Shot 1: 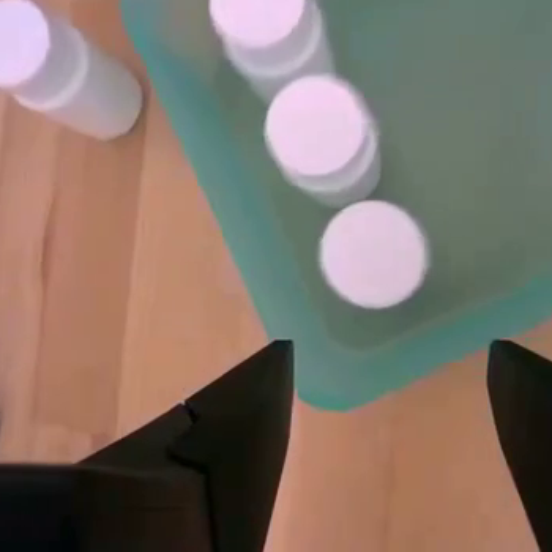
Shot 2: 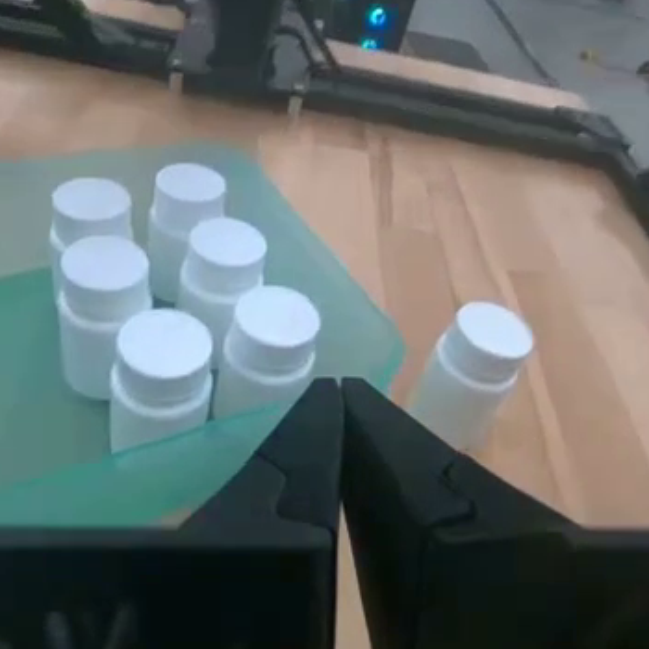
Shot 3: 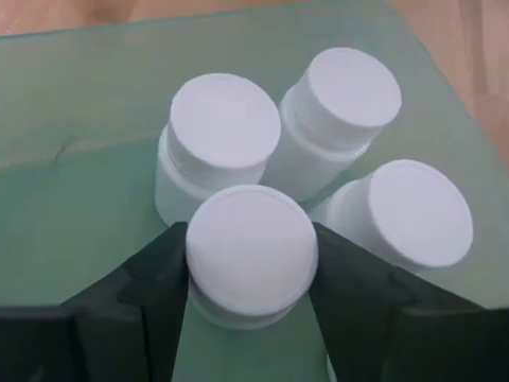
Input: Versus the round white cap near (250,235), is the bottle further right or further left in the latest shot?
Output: Right
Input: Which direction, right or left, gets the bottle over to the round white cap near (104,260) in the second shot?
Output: Left
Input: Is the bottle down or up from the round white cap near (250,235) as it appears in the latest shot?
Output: Up
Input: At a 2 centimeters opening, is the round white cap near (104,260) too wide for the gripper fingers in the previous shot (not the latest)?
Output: Yes
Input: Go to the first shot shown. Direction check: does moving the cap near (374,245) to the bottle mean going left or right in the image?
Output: Left
